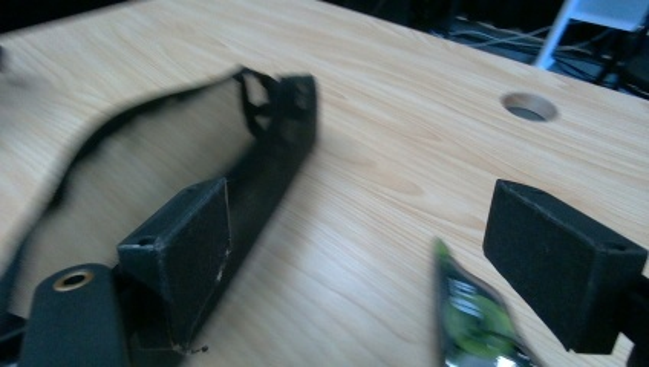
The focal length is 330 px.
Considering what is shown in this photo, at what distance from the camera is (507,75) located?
35.4 cm

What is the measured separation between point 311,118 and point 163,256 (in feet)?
0.655

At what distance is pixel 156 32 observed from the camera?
1.420 feet

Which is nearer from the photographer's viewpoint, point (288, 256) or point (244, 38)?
point (288, 256)

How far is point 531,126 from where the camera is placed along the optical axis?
0.960ft

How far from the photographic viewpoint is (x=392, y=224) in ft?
0.718

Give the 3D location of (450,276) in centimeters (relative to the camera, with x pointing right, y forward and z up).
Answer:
(6.8, 17.8, -5.0)

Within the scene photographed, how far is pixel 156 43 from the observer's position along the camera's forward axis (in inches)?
16.07

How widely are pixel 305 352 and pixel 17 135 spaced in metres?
0.307

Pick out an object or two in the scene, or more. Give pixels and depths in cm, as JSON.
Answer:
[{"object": "small green packet", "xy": [473, 314], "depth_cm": 16.4}]

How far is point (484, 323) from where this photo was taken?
0.529ft

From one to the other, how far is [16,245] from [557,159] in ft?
1.267

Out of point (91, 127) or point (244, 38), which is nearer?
point (91, 127)

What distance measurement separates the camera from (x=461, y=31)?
1773 mm

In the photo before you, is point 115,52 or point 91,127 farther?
point 115,52

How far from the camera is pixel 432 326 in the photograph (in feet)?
0.569

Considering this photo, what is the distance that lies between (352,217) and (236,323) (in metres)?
0.096

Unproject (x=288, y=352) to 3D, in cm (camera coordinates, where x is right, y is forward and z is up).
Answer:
(-1.8, 16.5, -8.4)
